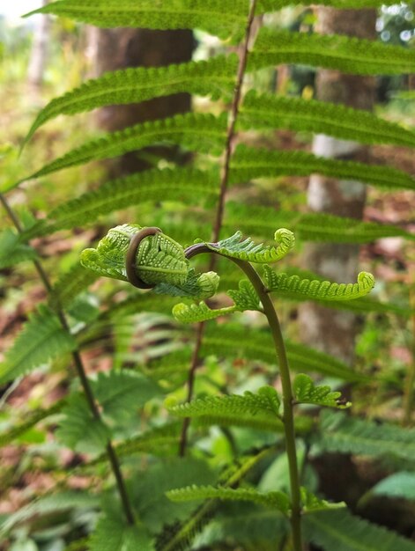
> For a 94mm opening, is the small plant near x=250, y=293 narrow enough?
No.
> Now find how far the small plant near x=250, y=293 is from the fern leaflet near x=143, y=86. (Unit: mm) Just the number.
153
